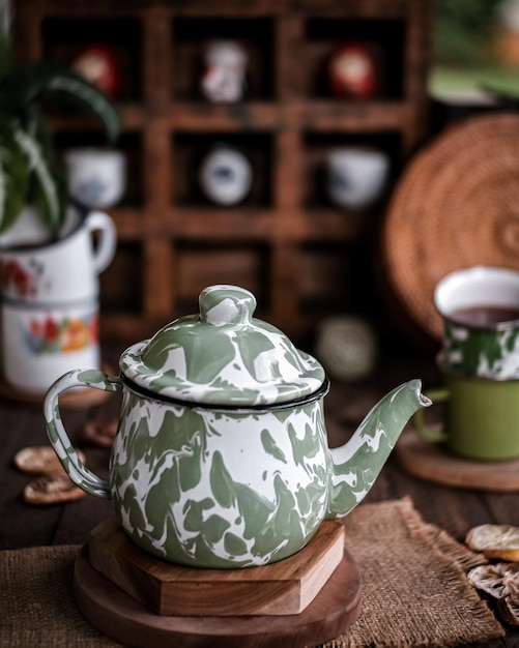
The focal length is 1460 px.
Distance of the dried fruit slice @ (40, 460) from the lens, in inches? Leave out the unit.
41
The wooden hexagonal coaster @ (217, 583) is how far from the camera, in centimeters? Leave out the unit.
76
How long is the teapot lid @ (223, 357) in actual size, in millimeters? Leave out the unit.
103
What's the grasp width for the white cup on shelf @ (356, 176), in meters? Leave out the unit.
0.07
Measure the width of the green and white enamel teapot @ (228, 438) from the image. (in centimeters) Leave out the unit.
18
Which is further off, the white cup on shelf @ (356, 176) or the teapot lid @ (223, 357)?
white cup on shelf
